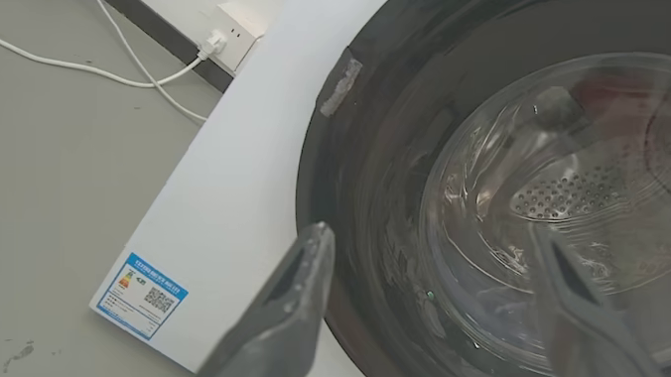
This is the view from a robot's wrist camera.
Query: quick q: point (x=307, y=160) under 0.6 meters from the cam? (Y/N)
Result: Y
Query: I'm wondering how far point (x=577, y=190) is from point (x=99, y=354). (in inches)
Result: about 21.9 inches
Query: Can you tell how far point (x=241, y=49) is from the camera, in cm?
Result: about 106.3 centimeters
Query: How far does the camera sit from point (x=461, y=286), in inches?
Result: about 17.8 inches
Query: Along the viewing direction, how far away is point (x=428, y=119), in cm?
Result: about 35.7 centimeters
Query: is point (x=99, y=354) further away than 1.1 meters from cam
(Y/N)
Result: N
